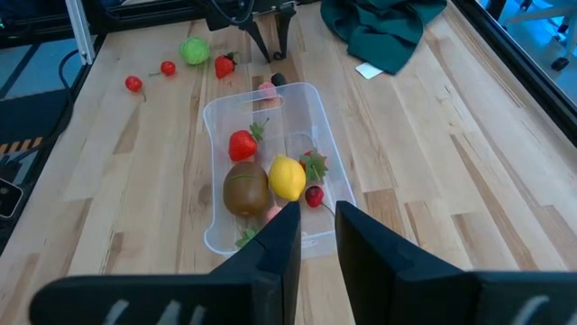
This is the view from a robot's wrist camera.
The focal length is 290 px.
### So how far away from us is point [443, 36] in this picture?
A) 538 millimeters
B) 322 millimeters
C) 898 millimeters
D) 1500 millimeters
A

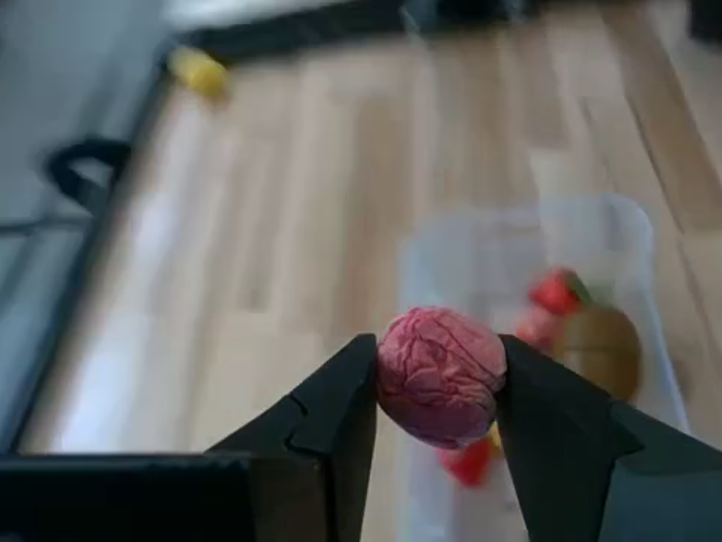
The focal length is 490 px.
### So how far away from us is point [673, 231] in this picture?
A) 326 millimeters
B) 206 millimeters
A

